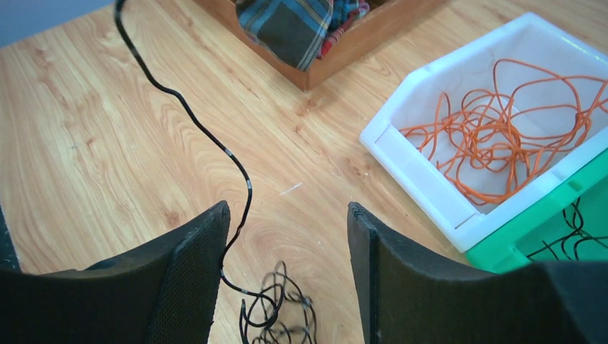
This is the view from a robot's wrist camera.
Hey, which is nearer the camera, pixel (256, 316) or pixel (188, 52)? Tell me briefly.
Pixel (256, 316) is the nearer one.
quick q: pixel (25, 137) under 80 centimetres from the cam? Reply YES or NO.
YES.
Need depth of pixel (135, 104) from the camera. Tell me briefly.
It's about 33.1 centimetres away.
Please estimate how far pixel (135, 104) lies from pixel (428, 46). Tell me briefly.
It's about 34.1 centimetres.
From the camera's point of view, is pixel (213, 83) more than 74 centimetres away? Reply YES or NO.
NO.
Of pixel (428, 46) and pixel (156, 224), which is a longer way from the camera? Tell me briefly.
The farther one is pixel (428, 46).
